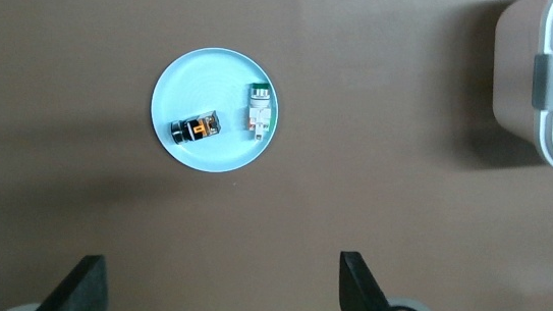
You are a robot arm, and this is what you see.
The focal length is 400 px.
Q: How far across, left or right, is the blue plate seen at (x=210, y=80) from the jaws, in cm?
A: left by 5.0
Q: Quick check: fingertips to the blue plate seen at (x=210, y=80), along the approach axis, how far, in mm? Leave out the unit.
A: 426
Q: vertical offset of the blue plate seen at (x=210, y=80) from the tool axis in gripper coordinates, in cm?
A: up by 7.3
